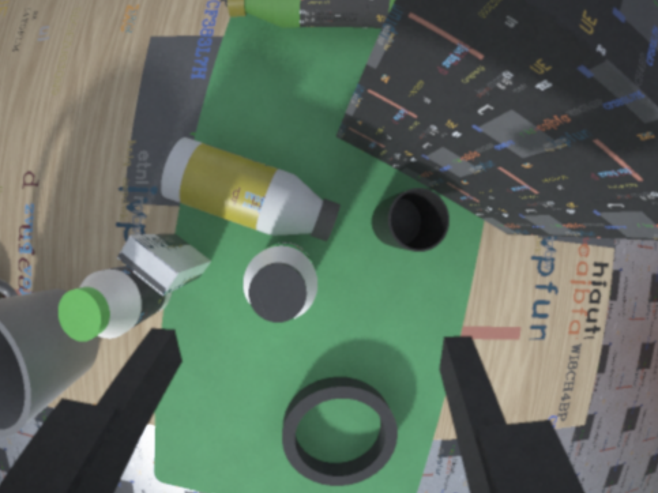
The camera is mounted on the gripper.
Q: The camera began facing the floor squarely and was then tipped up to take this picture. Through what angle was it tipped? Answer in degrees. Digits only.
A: 5
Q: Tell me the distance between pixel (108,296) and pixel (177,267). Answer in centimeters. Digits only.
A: 5
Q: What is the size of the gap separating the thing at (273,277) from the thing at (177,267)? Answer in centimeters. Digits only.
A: 4
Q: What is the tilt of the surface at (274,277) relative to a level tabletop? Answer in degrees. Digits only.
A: 0
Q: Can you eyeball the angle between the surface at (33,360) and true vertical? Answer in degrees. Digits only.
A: 2
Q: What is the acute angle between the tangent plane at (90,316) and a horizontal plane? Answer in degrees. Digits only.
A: 0
